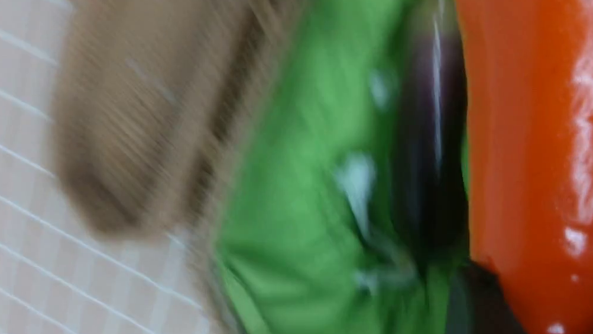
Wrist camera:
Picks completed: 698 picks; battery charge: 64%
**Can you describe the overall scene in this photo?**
This is a blurry close-up with a glossy orange-red object filling the right side and a dark, shiny object beside it against bright green material. On the left is something brown, resting on or above a pale surface with white lines.

**Estimate depth: pixel (471, 312). (in centimetres) No need to be exact. Just the number.**
9

**How much distance separates the camera from the point seen at (542, 131) (centimetres)? No need to be exact. Just the number.**
9

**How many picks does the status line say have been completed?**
The status line says 698 picks have been completed.

**whether pixel (328, 227) is farther from the viewer than pixel (537, 19)
Return a boolean.**
true

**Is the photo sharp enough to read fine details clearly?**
No, the whole view is noticeably blurred.

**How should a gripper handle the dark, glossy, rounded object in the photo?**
Close on it gently and evenly, because its smooth, shiny surface could slip or be marked by a hard squeeze.

